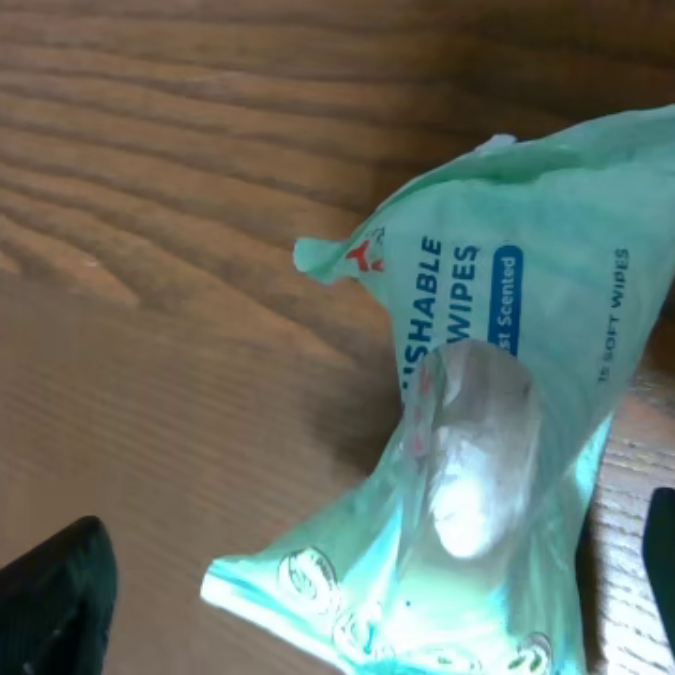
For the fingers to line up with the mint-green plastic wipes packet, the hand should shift 1.0 inches to the right.
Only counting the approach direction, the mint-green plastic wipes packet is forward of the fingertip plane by 0.9 inches.
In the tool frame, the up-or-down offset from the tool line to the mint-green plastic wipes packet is 1.7 inches up.
